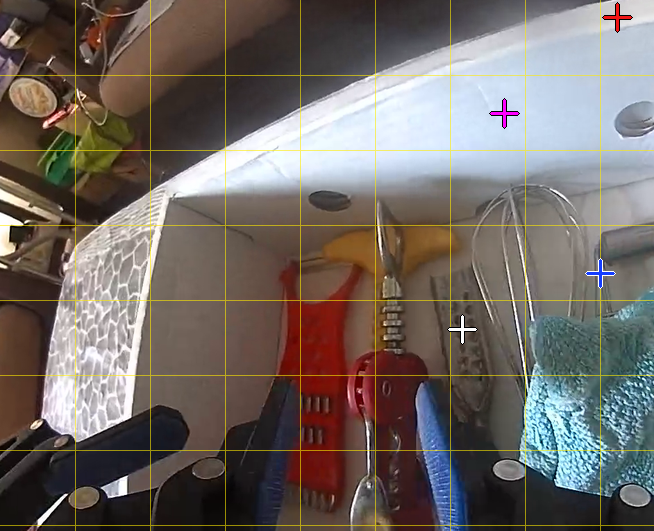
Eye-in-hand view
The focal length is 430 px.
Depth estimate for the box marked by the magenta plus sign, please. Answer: around 5.3 inches
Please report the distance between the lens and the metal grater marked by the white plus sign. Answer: around 7.6 inches
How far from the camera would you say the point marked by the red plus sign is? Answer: around 3.5 inches
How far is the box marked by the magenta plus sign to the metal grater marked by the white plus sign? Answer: around 4.0 inches
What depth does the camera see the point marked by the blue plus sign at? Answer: around 6.2 inches
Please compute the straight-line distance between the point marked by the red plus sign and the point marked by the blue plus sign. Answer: around 4.3 inches
